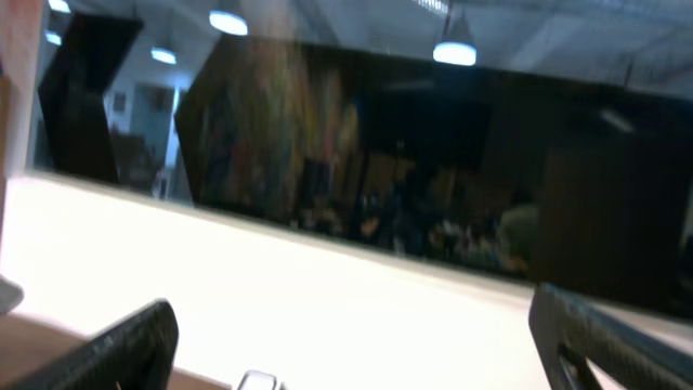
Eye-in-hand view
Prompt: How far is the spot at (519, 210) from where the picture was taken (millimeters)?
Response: Around 702 mm.

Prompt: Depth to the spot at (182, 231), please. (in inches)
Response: Its depth is about 31.9 in.

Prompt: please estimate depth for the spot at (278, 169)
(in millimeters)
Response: It's roughly 794 mm from the lens.

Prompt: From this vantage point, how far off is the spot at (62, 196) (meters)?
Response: I'd estimate 0.870 m.

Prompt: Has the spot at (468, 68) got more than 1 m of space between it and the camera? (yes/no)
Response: no

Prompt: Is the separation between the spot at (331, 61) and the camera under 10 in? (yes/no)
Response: no

